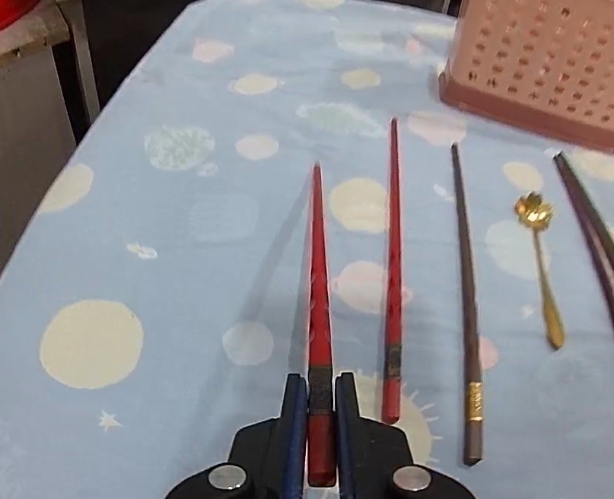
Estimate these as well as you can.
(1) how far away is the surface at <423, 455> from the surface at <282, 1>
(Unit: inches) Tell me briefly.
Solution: The distance from the surface at <282, 1> to the surface at <423, 455> is 18.7 inches.
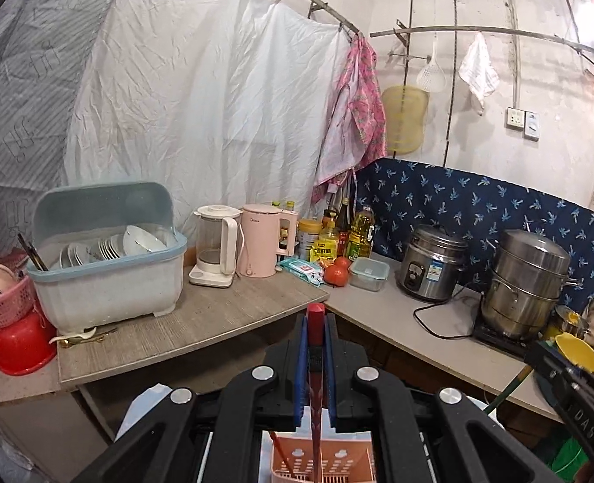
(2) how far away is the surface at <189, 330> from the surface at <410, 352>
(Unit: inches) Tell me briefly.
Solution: The distance from the surface at <410, 352> to the surface at <189, 330> is 23.1 inches.
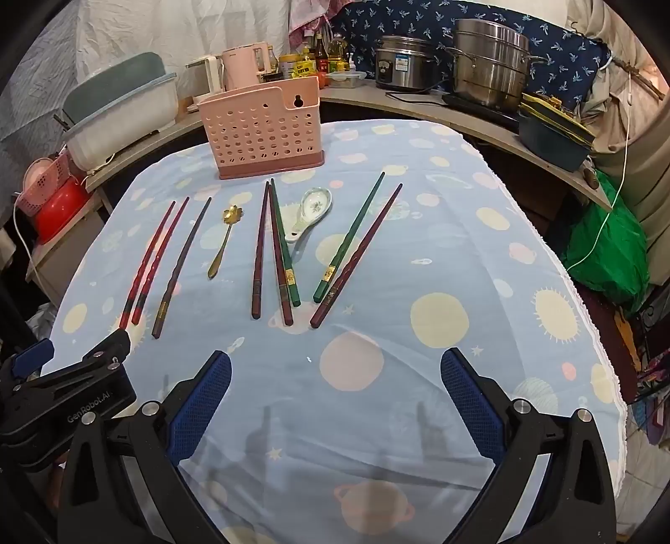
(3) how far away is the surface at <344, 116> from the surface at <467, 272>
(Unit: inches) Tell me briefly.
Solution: The distance from the surface at <467, 272> to the surface at <344, 116> is 33.3 inches.
